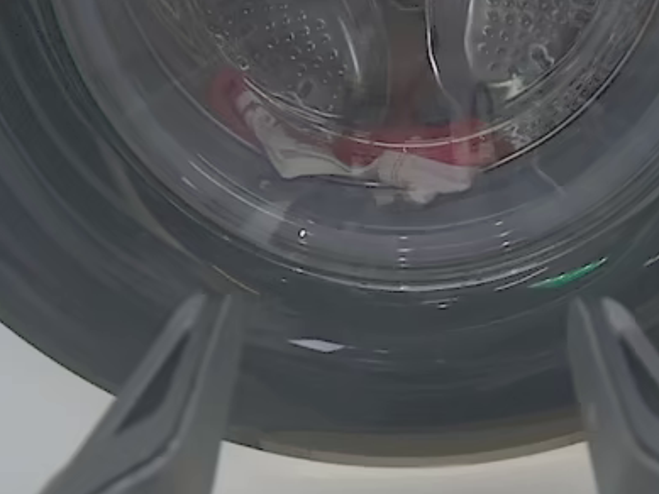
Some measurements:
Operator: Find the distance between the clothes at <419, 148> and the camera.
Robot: Roughly 45.6 cm.
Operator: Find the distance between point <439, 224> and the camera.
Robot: Roughly 41.9 cm.
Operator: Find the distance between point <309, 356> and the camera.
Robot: Roughly 39.3 cm.
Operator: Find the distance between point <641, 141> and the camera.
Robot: Roughly 38.0 cm.
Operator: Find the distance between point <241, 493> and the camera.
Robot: Roughly 48.3 cm.
